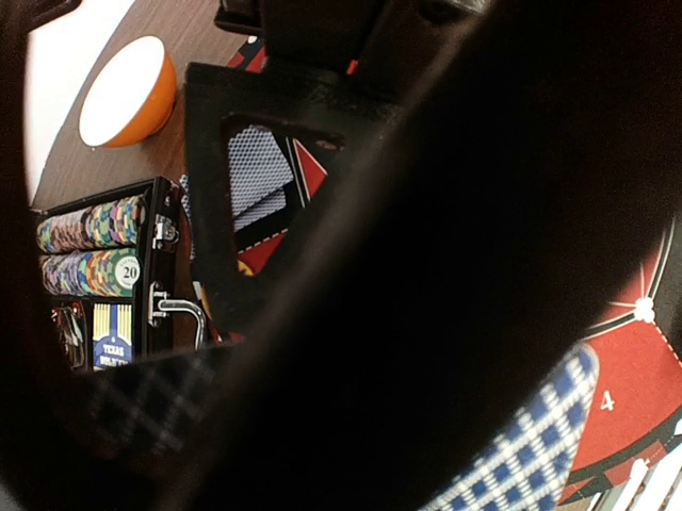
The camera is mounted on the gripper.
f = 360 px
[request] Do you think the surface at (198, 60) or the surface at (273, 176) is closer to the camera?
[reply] The surface at (273, 176).
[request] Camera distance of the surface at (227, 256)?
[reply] 9.1 centimeters.
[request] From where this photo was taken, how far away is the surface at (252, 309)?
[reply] 9.3 centimeters.
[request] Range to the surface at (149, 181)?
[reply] 25.2 centimeters.
